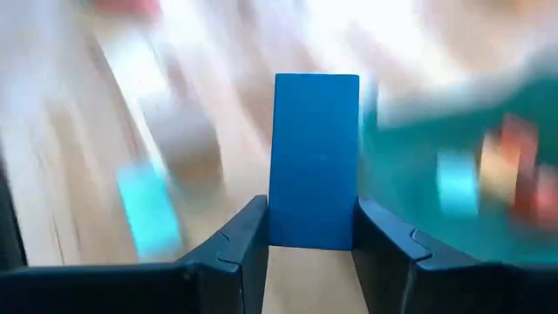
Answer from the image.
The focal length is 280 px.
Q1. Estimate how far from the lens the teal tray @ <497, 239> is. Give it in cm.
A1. Approx. 21.8 centimeters

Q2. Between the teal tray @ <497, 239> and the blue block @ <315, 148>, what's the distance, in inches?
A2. Approx. 8.2 inches

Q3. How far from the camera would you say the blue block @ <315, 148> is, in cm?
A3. Approx. 9.5 centimeters

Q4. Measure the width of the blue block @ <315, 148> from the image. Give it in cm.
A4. Approx. 2.9 centimeters

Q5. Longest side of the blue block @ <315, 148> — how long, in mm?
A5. Approx. 58 millimeters

